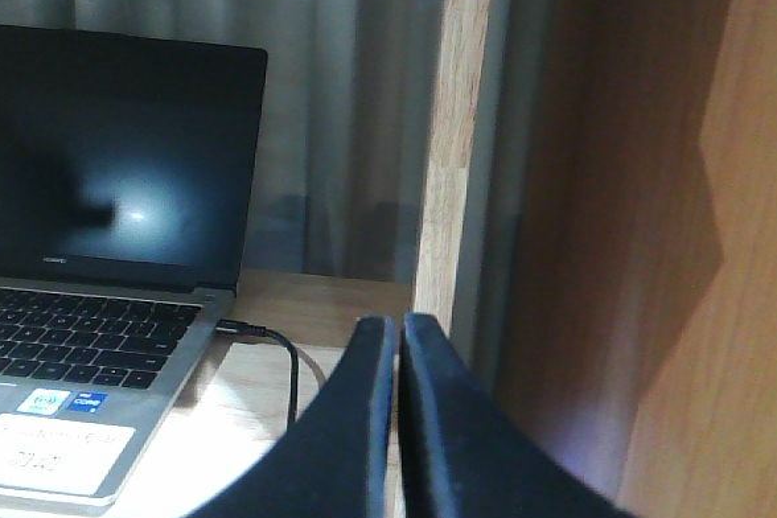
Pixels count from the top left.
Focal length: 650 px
1. Which direction, left or right, aligns the end effector with the paper seen at 35,452?
left
2. Along the line the hand is pointing, how far ahead of the fingertips does the paper seen at 35,452 lie?
roughly 0.185 m
3. wrist cam: the paper seen at 35,452 above or below the jaws' center line, how far
down: 0.185 m
